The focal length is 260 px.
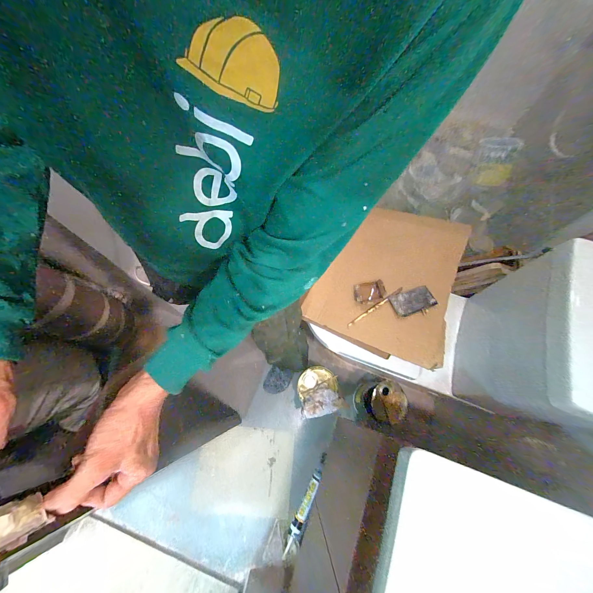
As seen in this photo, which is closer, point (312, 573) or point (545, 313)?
point (545, 313)

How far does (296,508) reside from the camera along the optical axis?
1005 millimetres

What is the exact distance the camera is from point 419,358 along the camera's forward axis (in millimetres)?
719

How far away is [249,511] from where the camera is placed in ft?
3.399

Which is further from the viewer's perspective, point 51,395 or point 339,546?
point 339,546

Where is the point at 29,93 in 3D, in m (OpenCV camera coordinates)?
(-0.252, -0.191, 0.243)

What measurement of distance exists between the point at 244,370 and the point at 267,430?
0.276 metres

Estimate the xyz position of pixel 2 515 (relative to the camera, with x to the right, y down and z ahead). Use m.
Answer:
(-0.226, 0.168, 0.198)

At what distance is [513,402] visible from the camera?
72.9cm

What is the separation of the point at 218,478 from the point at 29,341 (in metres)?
1.085

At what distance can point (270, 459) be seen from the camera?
109.1 centimetres

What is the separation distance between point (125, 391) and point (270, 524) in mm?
1083

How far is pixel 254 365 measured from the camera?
1205 mm

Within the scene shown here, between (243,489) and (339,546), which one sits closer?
(339,546)

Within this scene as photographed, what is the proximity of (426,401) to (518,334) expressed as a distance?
0.444 m

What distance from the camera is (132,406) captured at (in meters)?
0.262

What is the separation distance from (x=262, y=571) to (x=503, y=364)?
1.093m

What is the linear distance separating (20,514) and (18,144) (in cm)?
33.5

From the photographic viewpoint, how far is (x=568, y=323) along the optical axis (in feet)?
1.418

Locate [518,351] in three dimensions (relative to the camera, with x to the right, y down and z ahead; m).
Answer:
(0.540, 0.134, 0.626)

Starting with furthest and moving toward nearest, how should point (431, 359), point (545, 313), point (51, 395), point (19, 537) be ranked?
1. point (431, 359)
2. point (545, 313)
3. point (51, 395)
4. point (19, 537)

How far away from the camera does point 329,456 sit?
3.402 ft

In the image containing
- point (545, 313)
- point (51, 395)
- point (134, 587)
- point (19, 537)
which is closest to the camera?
point (19, 537)
